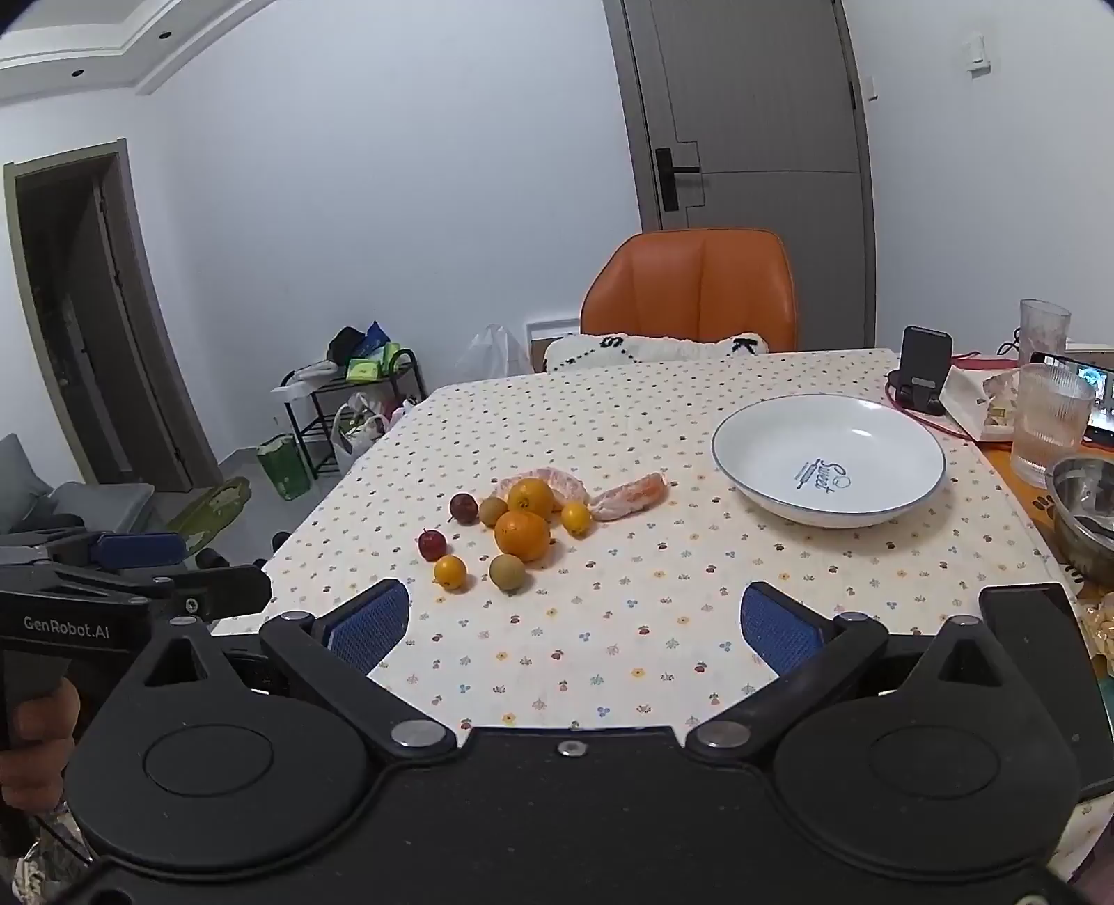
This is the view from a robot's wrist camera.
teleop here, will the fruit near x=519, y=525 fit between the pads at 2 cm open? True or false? False.
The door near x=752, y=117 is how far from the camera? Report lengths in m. 1.47 m.
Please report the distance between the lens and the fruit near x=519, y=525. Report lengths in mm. 387 mm.
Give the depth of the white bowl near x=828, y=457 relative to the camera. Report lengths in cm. 44 cm.
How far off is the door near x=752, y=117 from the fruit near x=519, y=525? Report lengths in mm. 1795 mm.
